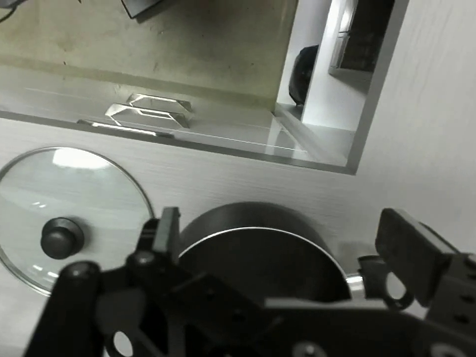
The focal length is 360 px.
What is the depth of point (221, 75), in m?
1.327
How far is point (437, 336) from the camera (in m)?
0.076
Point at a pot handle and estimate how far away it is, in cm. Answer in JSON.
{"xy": [374, 270], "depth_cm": 42.4}
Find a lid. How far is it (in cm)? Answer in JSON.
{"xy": [68, 211], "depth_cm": 52.9}
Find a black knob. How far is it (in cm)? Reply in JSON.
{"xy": [61, 233], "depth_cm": 48.5}
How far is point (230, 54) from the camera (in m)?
1.300
